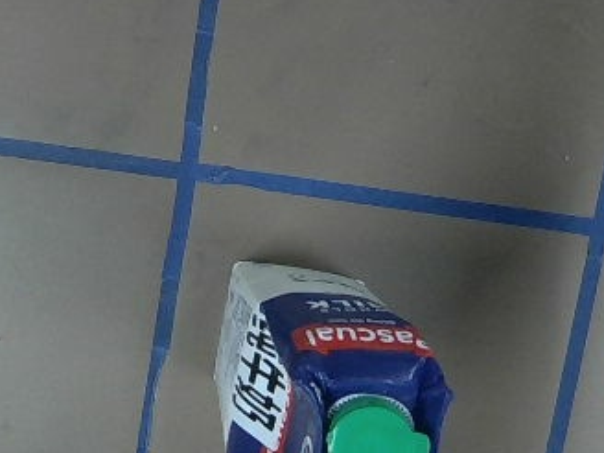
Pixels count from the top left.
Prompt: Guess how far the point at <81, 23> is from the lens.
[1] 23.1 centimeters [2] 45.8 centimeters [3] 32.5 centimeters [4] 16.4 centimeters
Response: [2] 45.8 centimeters

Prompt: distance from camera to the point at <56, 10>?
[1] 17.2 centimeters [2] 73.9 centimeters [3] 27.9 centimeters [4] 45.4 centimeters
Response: [4] 45.4 centimeters

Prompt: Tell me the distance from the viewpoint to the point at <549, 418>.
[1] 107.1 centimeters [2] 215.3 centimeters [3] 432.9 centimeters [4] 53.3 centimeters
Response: [4] 53.3 centimeters

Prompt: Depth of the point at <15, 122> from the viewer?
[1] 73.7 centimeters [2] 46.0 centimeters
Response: [2] 46.0 centimeters

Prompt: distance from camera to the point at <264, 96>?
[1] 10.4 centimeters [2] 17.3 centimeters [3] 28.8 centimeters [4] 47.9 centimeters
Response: [4] 47.9 centimeters

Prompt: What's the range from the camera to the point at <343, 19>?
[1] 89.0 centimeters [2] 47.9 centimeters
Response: [2] 47.9 centimeters

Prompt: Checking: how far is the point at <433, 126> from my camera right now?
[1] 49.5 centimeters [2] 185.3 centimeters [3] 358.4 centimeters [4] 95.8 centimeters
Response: [1] 49.5 centimeters

